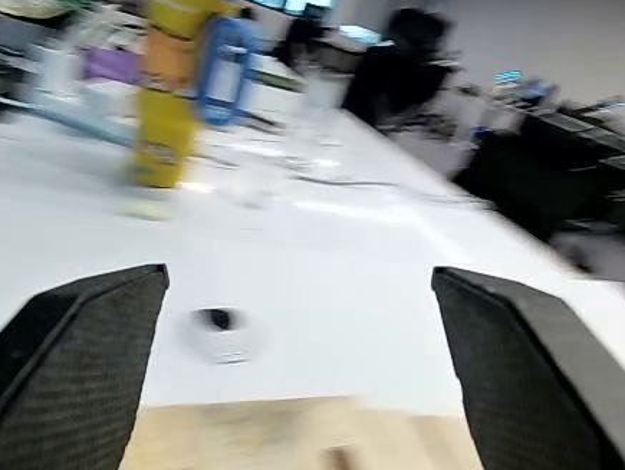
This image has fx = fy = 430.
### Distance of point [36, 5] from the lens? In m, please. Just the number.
1.070

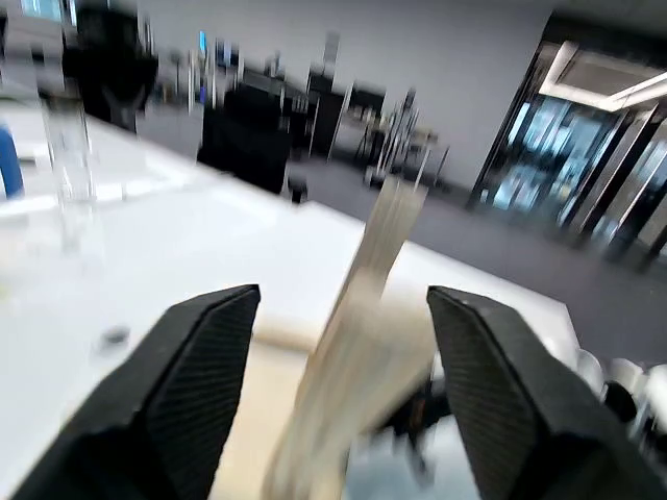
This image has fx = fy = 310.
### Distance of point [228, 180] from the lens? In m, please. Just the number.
0.897

